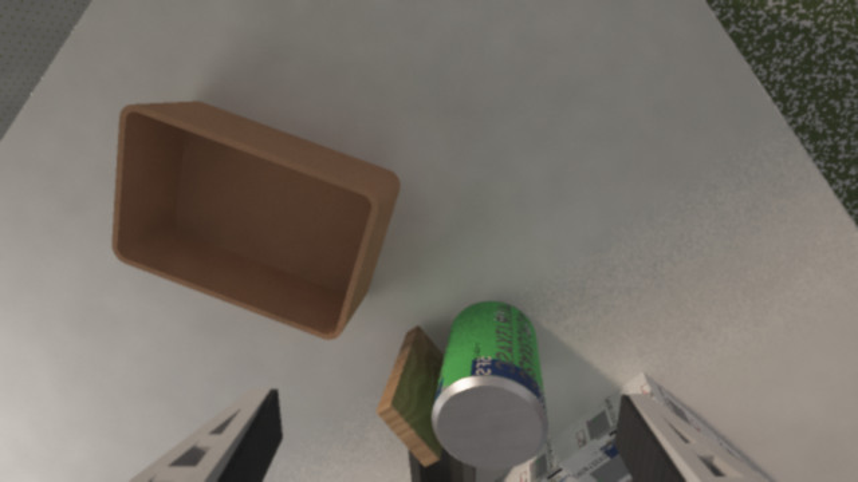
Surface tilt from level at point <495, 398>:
0 degrees
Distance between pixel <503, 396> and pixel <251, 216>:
9.9 inches
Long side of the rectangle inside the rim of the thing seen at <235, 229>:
6.9 inches
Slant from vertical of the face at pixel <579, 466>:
90 degrees
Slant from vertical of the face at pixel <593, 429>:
0 degrees
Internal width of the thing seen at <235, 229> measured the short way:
4.4 inches
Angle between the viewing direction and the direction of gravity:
21 degrees
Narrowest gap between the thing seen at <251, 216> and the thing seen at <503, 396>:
3.1 inches
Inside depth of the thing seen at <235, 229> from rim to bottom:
2.5 inches
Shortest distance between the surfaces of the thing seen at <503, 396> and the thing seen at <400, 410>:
0.4 inches
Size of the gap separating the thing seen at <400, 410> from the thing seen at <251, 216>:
1.9 inches
